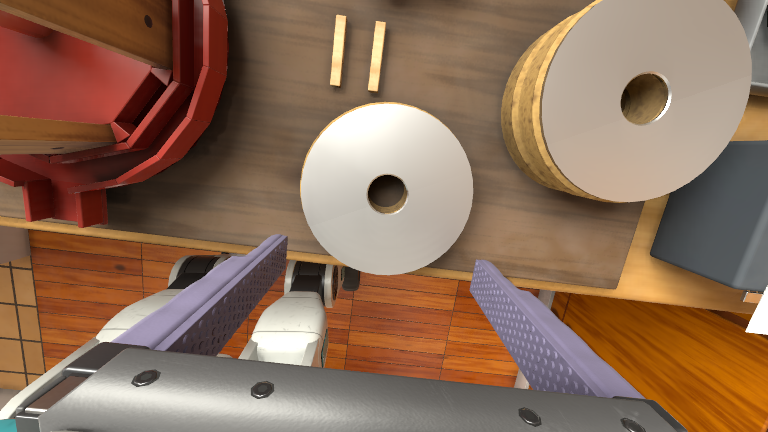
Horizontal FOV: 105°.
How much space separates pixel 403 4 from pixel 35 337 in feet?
6.206

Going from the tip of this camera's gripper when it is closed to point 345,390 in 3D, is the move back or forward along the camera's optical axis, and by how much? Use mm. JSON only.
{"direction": "back", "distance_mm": 140}

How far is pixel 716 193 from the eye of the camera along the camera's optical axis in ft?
0.789

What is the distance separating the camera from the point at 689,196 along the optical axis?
0.261 metres

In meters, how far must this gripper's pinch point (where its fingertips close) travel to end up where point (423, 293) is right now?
1.071

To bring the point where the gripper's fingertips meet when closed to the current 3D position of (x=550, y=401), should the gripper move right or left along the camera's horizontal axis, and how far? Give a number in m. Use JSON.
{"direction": "right", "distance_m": 0.042}

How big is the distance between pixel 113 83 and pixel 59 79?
0.034 m

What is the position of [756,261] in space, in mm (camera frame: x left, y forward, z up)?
(-270, 216, -33)

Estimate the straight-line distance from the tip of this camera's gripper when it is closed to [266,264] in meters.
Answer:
0.076

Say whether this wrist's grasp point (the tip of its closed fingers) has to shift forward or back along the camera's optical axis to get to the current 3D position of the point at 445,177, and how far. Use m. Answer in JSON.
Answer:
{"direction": "forward", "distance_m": 0.021}

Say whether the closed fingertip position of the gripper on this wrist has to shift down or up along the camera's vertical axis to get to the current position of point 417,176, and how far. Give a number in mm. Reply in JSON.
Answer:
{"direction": "up", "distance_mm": 63}

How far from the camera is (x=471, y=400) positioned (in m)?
0.068

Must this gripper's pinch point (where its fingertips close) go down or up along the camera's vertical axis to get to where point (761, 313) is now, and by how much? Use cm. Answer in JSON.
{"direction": "down", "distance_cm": 4.1}

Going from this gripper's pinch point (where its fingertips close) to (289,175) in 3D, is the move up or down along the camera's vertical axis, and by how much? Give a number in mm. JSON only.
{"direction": "up", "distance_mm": 68}

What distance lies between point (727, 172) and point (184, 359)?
1.193 ft

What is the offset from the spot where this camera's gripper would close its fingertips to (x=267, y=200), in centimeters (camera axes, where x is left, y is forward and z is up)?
(10.0, 5.5, 4.7)

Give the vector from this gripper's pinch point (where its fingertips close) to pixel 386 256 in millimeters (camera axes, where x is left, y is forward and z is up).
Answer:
(-4, 33, 0)

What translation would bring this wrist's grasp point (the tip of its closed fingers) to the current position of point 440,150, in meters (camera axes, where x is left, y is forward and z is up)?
(-0.044, 0.016, 0.082)

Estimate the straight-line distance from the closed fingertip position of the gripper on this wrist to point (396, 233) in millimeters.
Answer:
37

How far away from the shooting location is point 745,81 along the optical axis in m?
0.187
